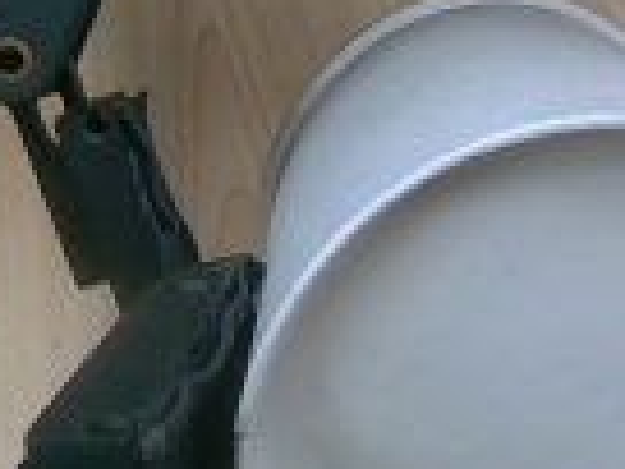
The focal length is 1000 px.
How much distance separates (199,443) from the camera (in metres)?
0.08

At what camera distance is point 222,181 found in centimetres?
25.8

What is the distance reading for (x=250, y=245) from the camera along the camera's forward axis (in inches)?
9.63

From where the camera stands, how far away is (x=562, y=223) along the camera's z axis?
0.07 m

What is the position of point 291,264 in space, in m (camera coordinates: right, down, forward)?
(-0.001, 0.002, 0.080)

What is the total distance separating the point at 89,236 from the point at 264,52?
143 mm

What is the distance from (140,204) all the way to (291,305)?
0.07 metres

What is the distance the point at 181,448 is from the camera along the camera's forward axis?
0.07 meters

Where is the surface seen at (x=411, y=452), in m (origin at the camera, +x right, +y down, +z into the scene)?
(0.008, 0.017, 0.076)

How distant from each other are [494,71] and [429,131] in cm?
1.4

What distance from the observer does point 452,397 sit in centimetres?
7.5

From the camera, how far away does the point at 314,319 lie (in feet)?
0.25

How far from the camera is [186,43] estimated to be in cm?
28.9

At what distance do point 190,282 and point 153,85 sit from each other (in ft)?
0.65

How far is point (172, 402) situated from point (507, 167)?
30mm

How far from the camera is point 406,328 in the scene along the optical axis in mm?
75

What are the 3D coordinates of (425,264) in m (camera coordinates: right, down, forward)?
(0.008, 0.002, 0.073)
